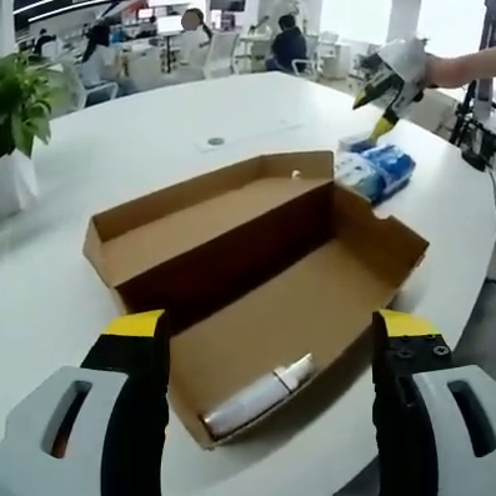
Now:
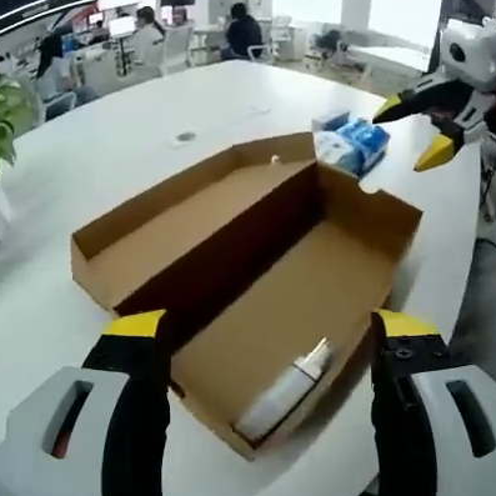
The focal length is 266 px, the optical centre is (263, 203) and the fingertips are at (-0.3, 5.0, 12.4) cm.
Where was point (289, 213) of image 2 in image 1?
[299, 227]
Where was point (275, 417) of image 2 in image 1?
[243, 419]
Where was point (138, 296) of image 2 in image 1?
[140, 280]
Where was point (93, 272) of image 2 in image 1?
[104, 254]
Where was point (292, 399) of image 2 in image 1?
[264, 404]
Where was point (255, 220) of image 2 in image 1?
[265, 229]
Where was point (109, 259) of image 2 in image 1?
[123, 244]
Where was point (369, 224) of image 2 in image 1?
[375, 249]
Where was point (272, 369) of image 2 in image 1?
[252, 373]
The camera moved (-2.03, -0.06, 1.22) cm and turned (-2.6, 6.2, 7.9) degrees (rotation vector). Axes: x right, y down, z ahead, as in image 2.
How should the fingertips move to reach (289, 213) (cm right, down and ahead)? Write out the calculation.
Match in image 1: (299, 227)
Lens distortion: small
Corrected for the turn = (299, 227) rotated by (2.6, -6.2, -7.9) degrees = (272, 212)
Parallax in x = 272 - 289 = -17 px
Pixels from centre = 272 - 263 = 9 px
Depth = (focal length × move right - pixels from centre × move ahead) / parallax = (266 × (-2.03) - 9 × 1.22) / (-17) = (-539.98 - 10.98) / (-17) = -550.96 / (-17) = 32.4 cm
Right of the camera = (x - centre x) × depth / focal length = (289 - 263) × 32.4 / 266 = 3.2 cm
Down from the camera = (y - centre y) × depth / focal length = (213 - 203) × 32.4 / 266 = 1.2 cm
From the fingertips = (right, down, depth) - fingertips = (3.2, 1.2, 32.4) - (-0.3, 5.0, 12.4) = (3.5, -3.8, 20.0) cm
Would closing now pinch that exact spot? no
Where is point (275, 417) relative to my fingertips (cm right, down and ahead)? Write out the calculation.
Match in image 1: (243, 419)
Lens distortion: large, but it mostly cancels out here
Corrected for the turn = (243, 419) rotated by (2.6, -6.2, -7.9) degrees = (243, 404)
Parallax in x = 243 - 275 = -32 px
Pixels from centre = 243 - 263 = -20 px
Depth = (focal length × move right - pixels from centre × move ahead) / parallax = (266 × (-2.03) - (-20) × 1.22) / (-32) = (-539.98 - (-24.4)) / (-32) = -515.58 / (-32) = 16.1 cm
Right of the camera ≈ 0.9 cm
Down from the camera ≈ 17.2 cm
From the fingertips = (right, down, depth) - fingertips = (0.9, 17.2, 16.1) - (-0.3, 5.0, 12.4) = (1.2, 12.2, 3.7) cm
Would closing now pinch that exact spot? no
